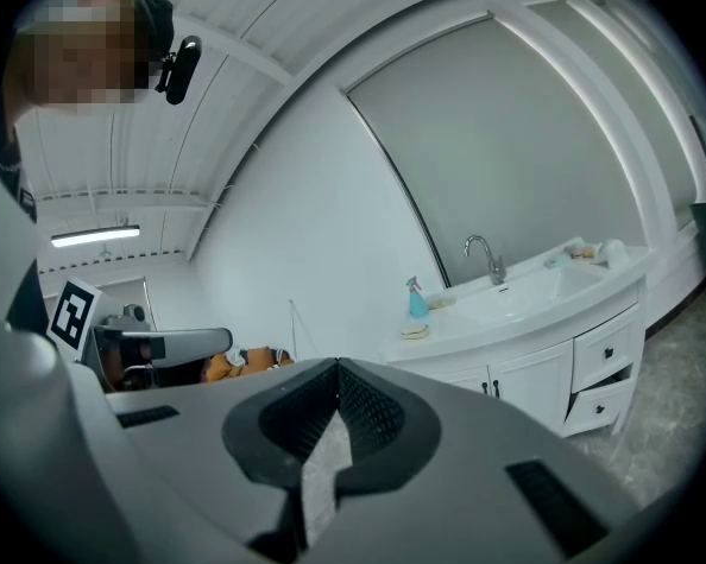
Q1. Find the real distance, not the image one, between the spot at pixel (390, 249) and the spot at pixel (384, 279).
A1. Roughly 18.2 cm.

Q2. The spot at pixel (390, 249) and the spot at pixel (316, 344): which of them is farther from the lens?
A2. the spot at pixel (316, 344)

Q3. Compute the depth of the spot at pixel (296, 150) in camera coordinates.
A3. 120.0 cm.

